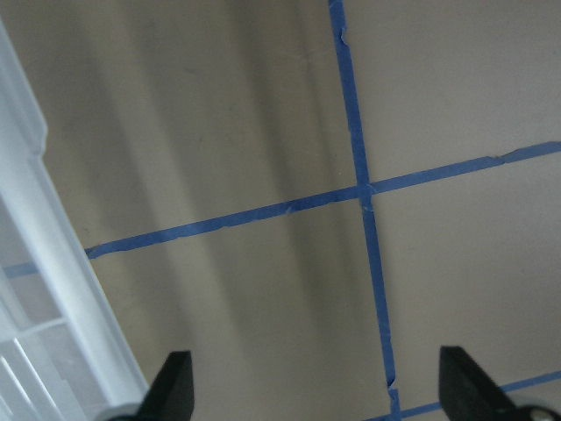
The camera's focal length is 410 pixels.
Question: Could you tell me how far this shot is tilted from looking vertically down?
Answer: ~20°

